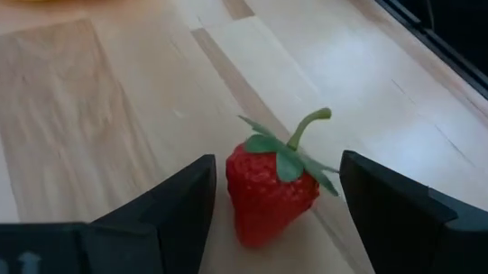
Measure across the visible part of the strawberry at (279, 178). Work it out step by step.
Actual size ≈ 3.3 cm
Edge pixels: (227, 183), (324, 174)
Size in pixels = √((324 − 227)² + (183 − 174)²) = 97 px
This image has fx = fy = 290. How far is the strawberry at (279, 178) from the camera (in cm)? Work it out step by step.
Depth = focal length × actual size / size in pixels = 290 × 3.3 / 97 = 9.9 cm
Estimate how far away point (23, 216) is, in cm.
9.4
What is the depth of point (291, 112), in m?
0.140
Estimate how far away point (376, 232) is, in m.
0.082
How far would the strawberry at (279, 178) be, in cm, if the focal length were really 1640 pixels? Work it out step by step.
Depth = focal length × actual size / size in pixels = 1640 × 3.3 / 97 = 55.8 cm
